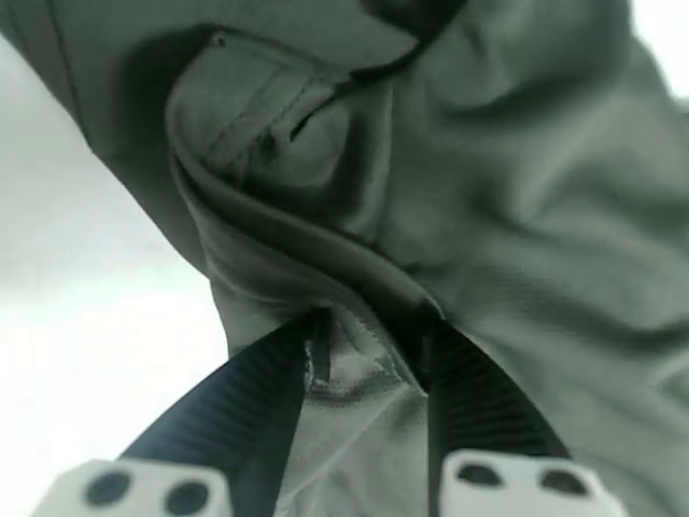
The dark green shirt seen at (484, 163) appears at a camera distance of 111 mm.
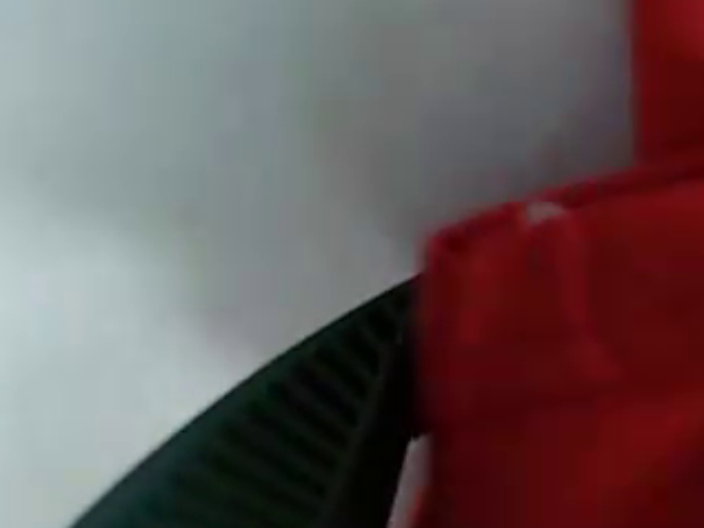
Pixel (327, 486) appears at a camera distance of 100 mm.
